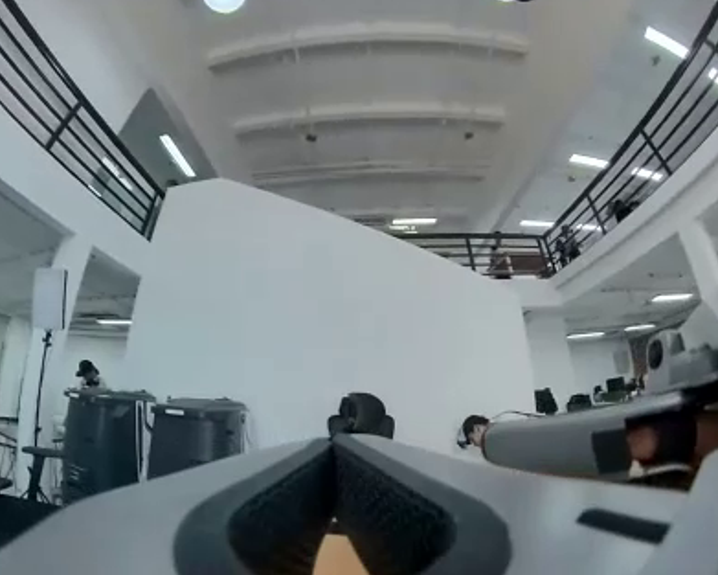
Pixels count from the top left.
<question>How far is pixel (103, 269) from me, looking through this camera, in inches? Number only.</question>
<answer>115.9</answer>
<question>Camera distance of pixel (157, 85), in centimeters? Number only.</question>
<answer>299.7</answer>
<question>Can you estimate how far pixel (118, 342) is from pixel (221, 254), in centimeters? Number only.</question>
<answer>474.3</answer>
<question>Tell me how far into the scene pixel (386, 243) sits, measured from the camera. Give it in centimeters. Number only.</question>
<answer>294.9</answer>
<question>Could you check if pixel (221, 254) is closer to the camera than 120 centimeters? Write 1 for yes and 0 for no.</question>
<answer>0</answer>
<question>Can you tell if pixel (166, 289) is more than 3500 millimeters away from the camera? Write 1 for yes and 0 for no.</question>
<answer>0</answer>
